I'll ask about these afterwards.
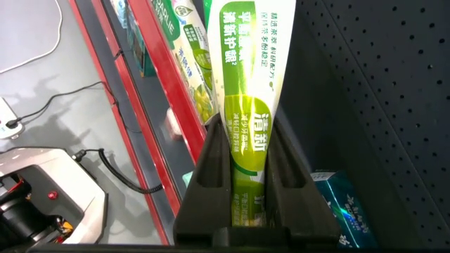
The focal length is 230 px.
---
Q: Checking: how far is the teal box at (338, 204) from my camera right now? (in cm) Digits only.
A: 30.8
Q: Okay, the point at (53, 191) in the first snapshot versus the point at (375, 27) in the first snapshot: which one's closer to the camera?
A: point at (375, 27) in the first snapshot
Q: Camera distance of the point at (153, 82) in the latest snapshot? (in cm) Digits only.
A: 75.3
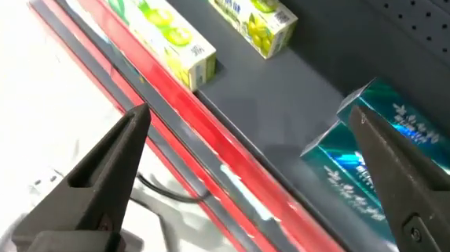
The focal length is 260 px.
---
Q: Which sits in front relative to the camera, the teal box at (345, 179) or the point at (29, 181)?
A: teal box at (345, 179)
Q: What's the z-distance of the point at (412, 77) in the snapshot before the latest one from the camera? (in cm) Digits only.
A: 35.8
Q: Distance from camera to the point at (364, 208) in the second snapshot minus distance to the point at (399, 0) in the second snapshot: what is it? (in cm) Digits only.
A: -10.3
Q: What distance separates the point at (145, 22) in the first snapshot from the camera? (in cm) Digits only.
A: 36.0
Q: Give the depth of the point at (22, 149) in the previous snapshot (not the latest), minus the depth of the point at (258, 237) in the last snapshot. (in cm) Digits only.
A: 15.7
